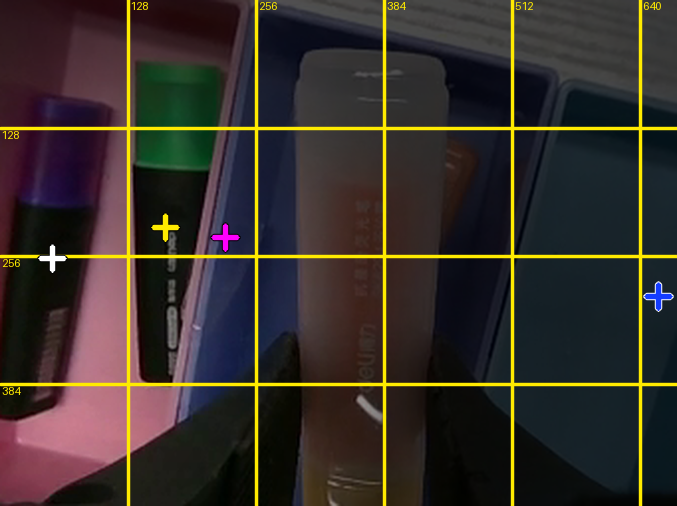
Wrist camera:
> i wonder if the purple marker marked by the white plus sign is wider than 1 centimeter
yes
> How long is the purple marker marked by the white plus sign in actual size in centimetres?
about 10.5 centimeters
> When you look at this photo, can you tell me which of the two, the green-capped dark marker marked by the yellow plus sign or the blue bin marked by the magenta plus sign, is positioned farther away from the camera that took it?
the green-capped dark marker
